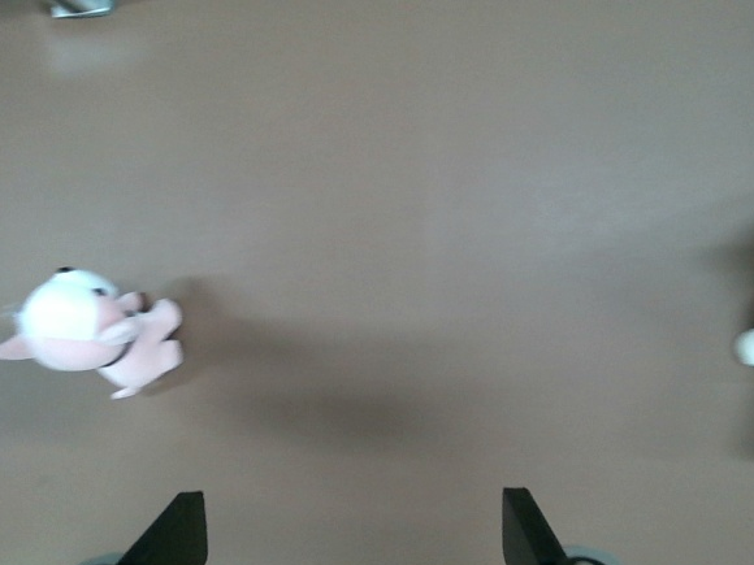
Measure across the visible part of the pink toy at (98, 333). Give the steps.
Real size ~ 19.0 cm
Edges: (22, 308), (181, 361)
Size in the image = sqrt((181 - 22)**2 + (361 - 308)**2) = 168 px
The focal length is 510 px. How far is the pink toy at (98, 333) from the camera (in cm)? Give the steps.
Distance = focal length * real size / size in the image = 510 * 19.0 / 168 = 57.7 cm
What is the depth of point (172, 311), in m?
0.654
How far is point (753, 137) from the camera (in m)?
0.515
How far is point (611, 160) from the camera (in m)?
0.546
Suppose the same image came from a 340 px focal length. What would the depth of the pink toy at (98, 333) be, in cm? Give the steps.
Distance = focal length * real size / size in the image = 340 * 19.0 / 168 = 38.5 cm
